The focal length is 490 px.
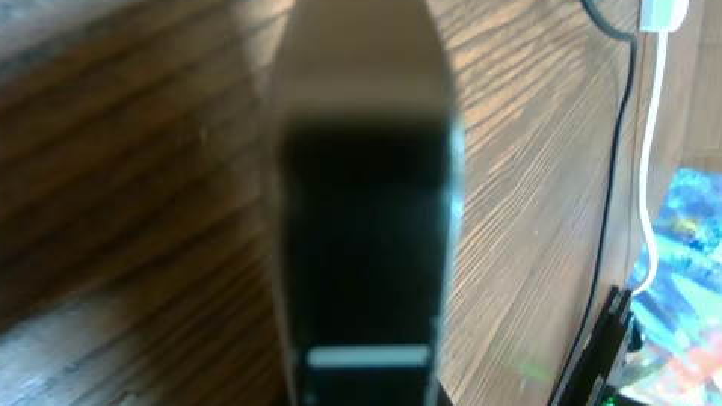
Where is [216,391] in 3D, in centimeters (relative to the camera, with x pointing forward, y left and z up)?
(12.7, 3.6, -4.8)

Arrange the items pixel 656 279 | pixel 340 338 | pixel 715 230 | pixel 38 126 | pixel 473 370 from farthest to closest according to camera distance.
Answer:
pixel 656 279 > pixel 715 230 > pixel 473 370 > pixel 38 126 > pixel 340 338

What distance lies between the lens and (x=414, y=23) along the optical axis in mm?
53

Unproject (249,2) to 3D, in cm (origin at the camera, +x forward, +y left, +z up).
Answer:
(10.8, 2.5, 4.5)

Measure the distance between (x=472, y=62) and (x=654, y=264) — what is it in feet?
1.902

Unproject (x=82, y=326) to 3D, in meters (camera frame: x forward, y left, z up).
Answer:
(0.096, 0.054, -0.024)

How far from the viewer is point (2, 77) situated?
0.077 metres

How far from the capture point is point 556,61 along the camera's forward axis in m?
0.261

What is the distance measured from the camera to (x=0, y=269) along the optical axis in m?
0.083

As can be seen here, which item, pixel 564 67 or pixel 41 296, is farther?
pixel 564 67

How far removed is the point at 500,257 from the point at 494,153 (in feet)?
0.205

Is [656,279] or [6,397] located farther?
[656,279]

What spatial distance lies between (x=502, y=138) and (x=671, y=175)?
0.652 m

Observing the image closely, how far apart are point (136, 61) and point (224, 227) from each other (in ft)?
0.138

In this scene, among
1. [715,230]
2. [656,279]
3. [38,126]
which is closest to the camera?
[38,126]

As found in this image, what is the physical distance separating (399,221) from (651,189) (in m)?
0.665

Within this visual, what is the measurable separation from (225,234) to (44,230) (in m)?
0.039

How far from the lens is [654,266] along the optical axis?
2.110 ft

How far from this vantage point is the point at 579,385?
445 mm

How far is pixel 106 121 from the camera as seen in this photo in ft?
0.297

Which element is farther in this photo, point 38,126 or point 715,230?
point 715,230

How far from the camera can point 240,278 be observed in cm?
12.4

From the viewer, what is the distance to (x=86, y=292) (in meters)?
0.096
